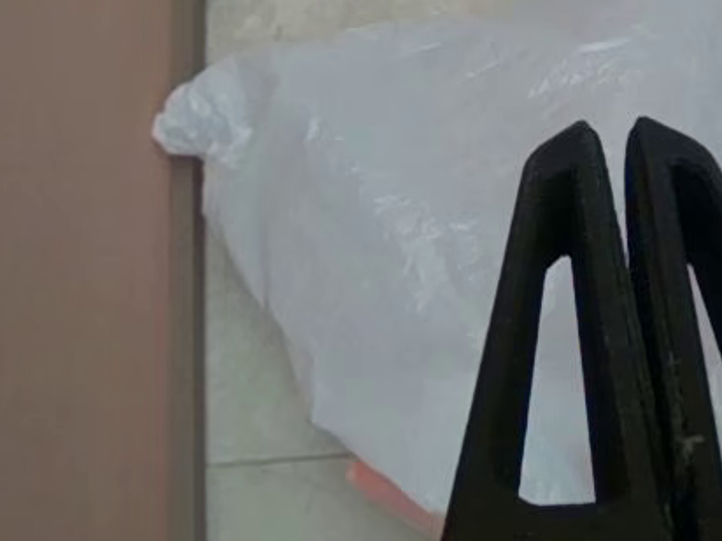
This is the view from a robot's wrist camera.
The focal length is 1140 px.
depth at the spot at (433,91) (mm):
607
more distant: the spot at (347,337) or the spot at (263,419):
spot at (263,419)
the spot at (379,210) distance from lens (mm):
551
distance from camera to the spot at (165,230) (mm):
647
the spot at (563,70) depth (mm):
613
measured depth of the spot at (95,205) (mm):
563
